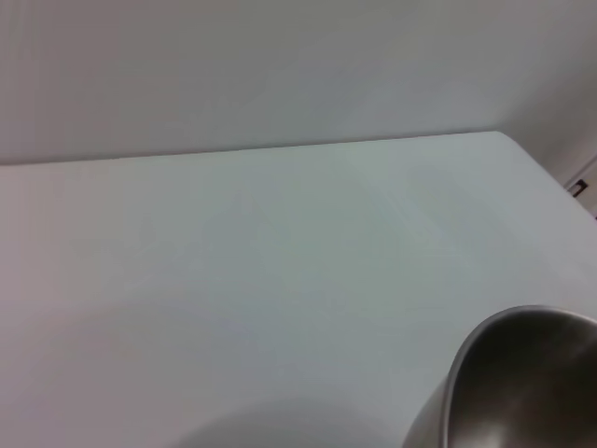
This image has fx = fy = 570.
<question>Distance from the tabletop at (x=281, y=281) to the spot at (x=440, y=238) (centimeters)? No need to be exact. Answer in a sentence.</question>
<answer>Measured point to point, the spot at (x=440, y=238) and the tabletop at (x=281, y=281) are 20 centimeters apart.</answer>
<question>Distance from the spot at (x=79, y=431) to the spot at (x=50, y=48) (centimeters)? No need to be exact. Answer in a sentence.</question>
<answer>Measured point to point, the spot at (x=50, y=48) and the spot at (x=79, y=431) are 21 centimeters apart.</answer>
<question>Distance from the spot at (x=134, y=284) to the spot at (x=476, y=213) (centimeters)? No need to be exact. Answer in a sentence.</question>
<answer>Measured point to point, the spot at (x=476, y=213) and the spot at (x=134, y=284) are 39 centimeters apart.</answer>
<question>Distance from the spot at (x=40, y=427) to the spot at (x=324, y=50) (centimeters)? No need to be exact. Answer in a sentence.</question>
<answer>Measured point to point, the spot at (x=324, y=50) and the spot at (x=40, y=427) are 33 centimeters apart.</answer>
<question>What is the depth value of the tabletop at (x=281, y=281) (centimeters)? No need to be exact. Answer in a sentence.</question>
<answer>The range from the camera to the tabletop at (x=281, y=281) is 41 centimeters.</answer>
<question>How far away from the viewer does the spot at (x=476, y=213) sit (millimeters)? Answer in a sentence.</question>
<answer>The spot at (x=476, y=213) is at a depth of 608 millimeters.</answer>
